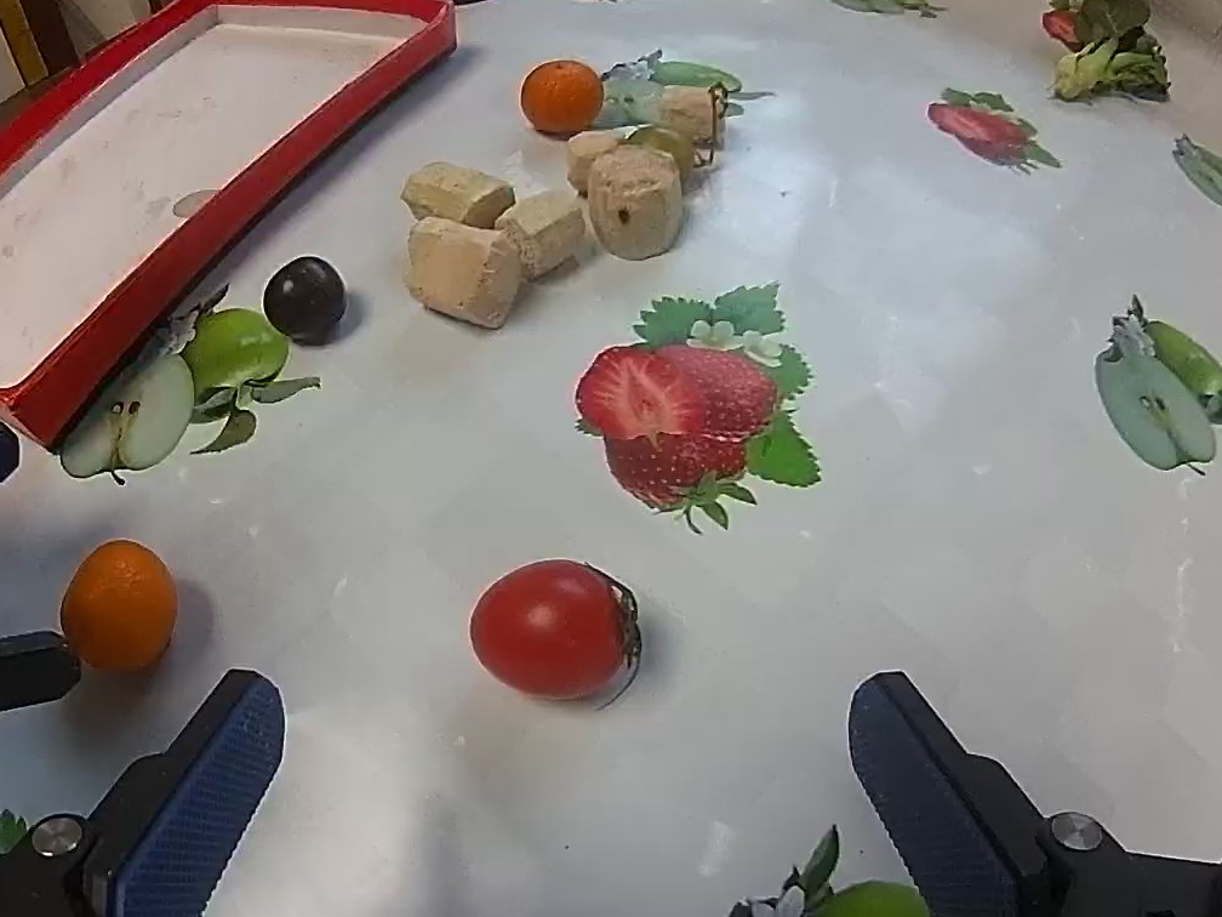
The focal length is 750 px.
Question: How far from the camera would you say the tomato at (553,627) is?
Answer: Roughly 15.4 centimetres.

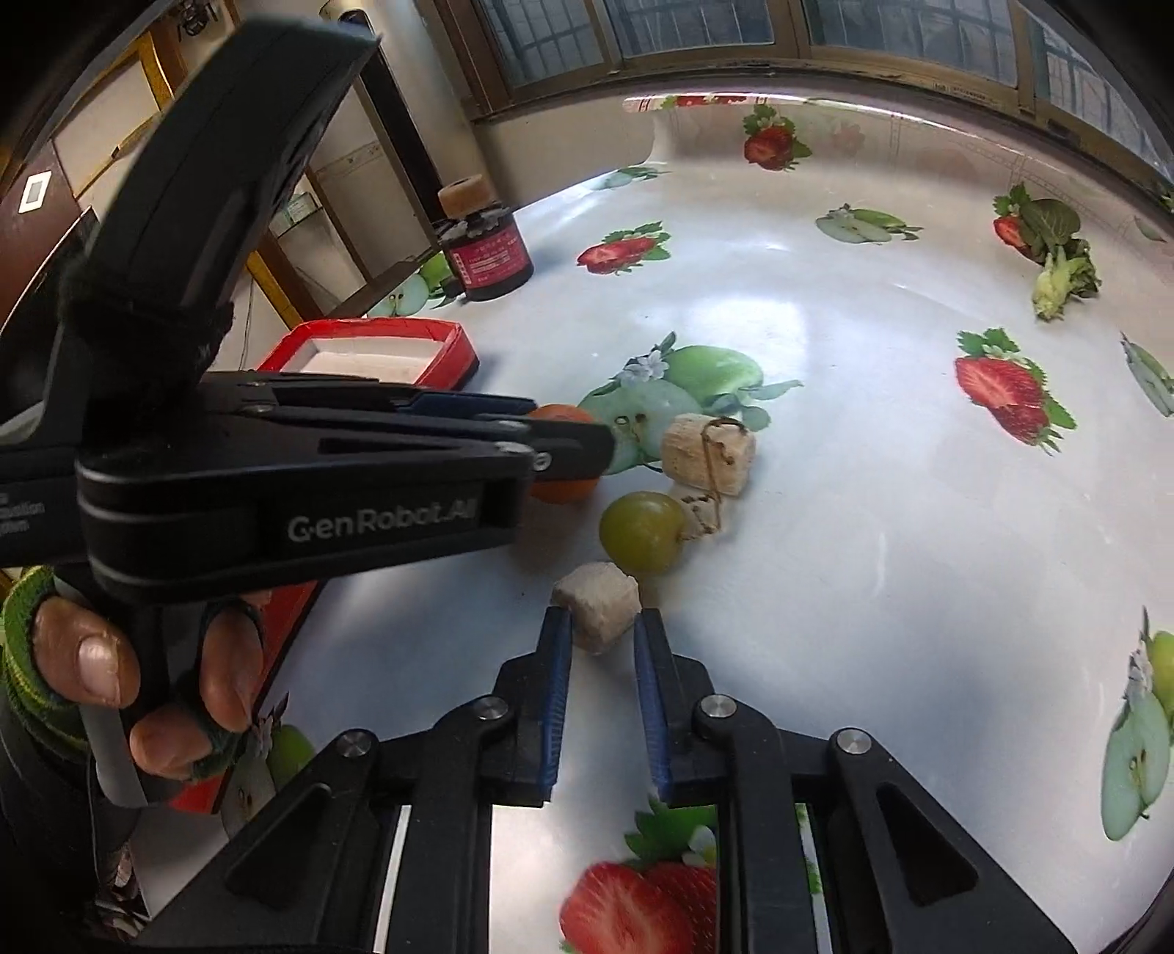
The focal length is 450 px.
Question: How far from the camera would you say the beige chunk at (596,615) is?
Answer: Roughly 11.8 centimetres.

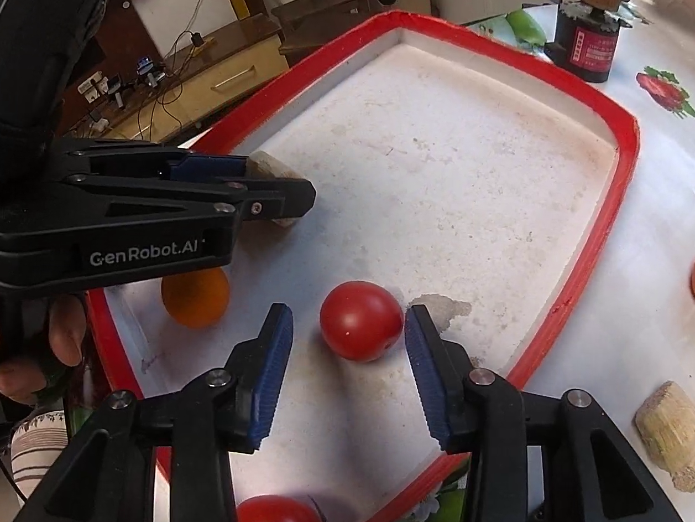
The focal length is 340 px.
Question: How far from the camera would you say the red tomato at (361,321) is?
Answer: Roughly 12.2 centimetres.

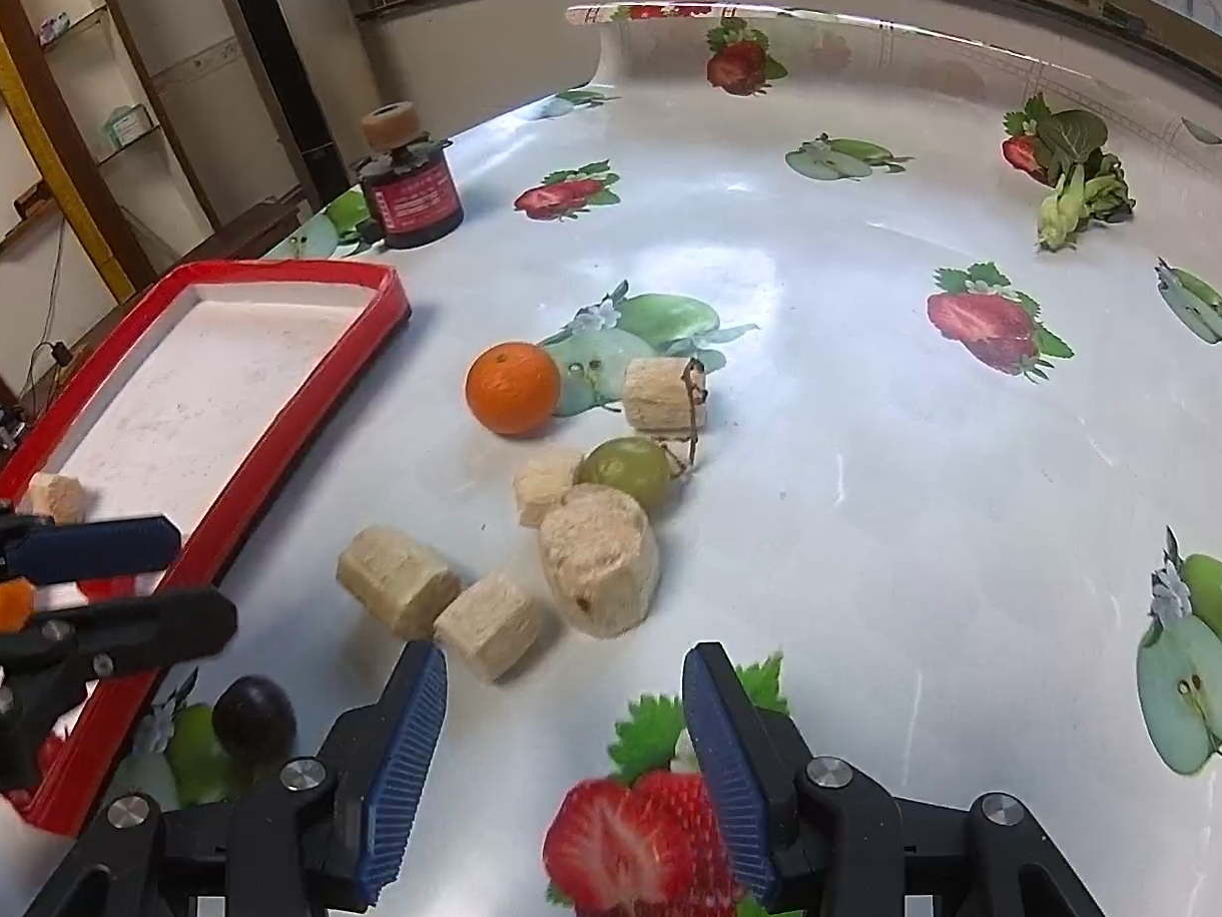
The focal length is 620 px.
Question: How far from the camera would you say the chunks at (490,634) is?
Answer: Roughly 16.3 centimetres.

